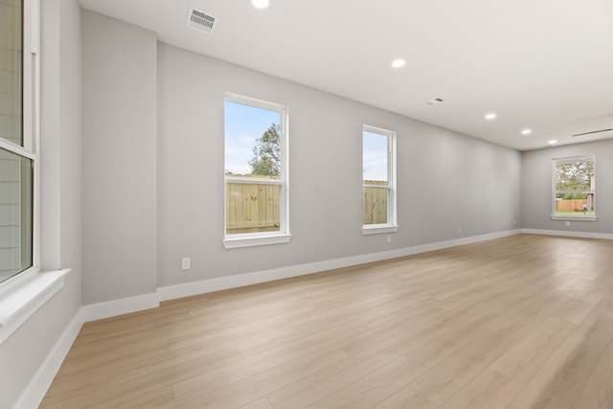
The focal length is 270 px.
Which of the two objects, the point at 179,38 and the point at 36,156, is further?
the point at 179,38

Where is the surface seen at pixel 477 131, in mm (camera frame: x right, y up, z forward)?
(4087, 1740, 6355)

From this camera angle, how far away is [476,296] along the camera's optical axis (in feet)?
9.46

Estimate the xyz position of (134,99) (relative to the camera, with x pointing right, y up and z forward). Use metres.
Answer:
(-1.62, 0.99, 2.51)

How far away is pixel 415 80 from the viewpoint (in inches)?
147

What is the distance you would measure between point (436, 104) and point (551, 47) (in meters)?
1.79

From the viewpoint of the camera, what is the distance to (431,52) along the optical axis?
9.89ft

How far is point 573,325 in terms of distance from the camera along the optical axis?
217 cm

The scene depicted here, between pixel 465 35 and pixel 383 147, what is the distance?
2361mm

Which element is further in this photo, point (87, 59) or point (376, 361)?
point (87, 59)

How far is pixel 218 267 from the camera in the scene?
10.1ft

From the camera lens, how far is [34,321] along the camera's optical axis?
1.34 metres

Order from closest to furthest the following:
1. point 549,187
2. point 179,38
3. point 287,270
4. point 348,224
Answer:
point 179,38
point 287,270
point 348,224
point 549,187

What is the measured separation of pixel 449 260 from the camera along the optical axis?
15.5 ft

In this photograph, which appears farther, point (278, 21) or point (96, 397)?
point (278, 21)

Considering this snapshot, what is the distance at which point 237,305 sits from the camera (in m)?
2.65

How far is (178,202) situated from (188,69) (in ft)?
4.83

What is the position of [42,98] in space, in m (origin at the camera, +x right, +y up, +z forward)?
(-1.63, 0.66, 1.64)

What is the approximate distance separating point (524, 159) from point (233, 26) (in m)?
9.88

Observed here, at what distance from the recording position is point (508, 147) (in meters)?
8.12

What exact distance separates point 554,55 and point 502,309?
2.92 meters

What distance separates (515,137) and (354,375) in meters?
7.93

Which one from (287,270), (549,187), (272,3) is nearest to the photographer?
(272,3)
